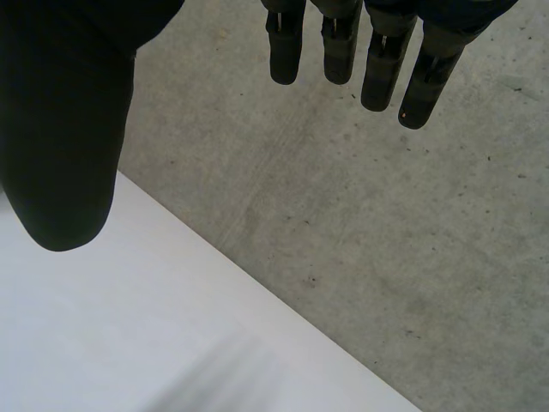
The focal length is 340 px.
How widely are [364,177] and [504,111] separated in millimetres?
258

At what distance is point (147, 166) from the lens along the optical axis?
0.825 meters

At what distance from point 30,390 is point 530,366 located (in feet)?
2.336

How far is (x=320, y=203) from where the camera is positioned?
0.683 metres

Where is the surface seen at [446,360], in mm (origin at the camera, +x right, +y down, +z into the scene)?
(319, 286, 610)

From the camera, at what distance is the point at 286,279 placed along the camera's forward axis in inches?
27.95

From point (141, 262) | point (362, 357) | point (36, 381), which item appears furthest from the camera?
point (362, 357)

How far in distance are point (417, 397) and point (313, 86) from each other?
632 millimetres

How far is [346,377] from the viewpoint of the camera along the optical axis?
57.8cm

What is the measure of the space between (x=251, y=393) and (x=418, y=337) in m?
0.363

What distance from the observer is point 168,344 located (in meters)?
0.414

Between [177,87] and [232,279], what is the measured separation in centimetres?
46.1

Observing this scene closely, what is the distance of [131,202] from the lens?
0.726m

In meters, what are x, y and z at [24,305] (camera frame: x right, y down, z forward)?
(-0.261, 0.108, 0.353)

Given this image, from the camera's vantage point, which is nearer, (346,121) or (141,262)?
(141,262)

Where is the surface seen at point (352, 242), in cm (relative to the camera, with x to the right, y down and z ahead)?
(15.8, 7.7, 66.3)

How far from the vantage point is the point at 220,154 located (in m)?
0.757

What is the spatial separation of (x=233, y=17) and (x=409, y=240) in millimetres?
598

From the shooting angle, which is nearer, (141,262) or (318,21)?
(141,262)

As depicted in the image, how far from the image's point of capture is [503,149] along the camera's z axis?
575 millimetres

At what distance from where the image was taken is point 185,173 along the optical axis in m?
0.788

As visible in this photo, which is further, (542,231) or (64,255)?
(542,231)

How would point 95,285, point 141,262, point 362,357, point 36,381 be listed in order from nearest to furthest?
point 36,381
point 95,285
point 141,262
point 362,357
